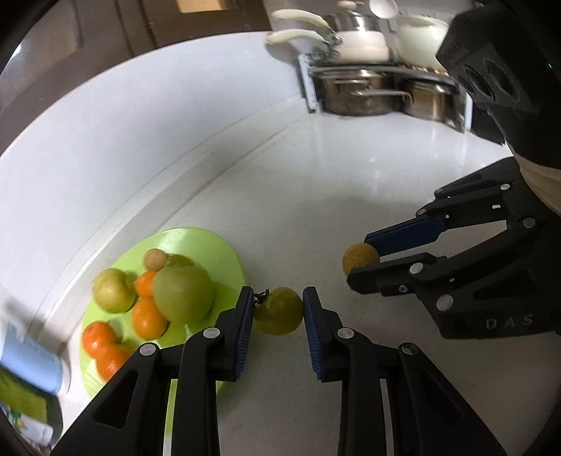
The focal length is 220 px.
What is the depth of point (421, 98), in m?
0.337
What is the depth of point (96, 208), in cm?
21.1
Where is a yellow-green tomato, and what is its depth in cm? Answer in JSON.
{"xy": [279, 314], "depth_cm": 11.0}
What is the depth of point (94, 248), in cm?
21.4
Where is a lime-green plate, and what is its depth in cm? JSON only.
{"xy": [205, 247], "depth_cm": 20.5}
